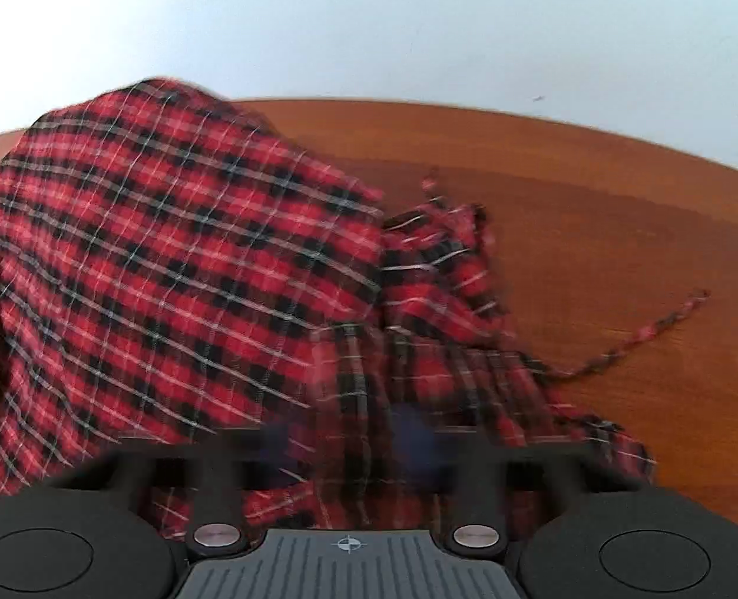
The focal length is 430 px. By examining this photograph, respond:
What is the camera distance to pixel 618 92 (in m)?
0.389

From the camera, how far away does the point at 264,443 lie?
8.6 cm

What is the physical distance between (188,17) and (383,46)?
0.785ft

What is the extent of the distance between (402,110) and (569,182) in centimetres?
16.6

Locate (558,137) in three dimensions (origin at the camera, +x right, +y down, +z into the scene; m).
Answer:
(0.171, -0.144, 0.353)

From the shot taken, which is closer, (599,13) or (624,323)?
(624,323)

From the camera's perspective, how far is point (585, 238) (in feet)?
0.927

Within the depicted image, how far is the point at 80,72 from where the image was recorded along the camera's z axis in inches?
19.27

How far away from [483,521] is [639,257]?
0.279m

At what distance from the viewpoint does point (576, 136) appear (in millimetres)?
355

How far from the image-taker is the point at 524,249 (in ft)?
0.919

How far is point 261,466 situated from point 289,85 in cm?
50.2

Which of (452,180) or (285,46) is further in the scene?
(285,46)

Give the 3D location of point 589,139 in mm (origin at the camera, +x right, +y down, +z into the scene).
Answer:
(205, -147, 353)

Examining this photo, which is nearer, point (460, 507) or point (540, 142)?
point (460, 507)

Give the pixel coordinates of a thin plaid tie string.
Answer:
(643, 332)

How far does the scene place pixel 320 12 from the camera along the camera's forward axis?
401 mm

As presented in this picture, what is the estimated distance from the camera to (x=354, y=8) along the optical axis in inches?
15.45
